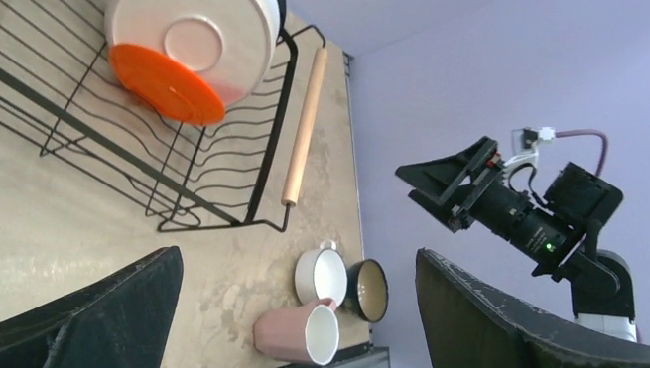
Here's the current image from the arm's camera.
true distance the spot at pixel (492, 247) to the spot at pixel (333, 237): 32.1 centimetres.
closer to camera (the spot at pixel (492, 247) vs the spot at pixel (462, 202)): The spot at pixel (462, 202).
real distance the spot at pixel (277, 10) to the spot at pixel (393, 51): 59.2 centimetres.
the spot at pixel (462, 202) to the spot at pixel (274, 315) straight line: 32.2 centimetres.
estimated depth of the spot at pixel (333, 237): 88.8 centimetres.
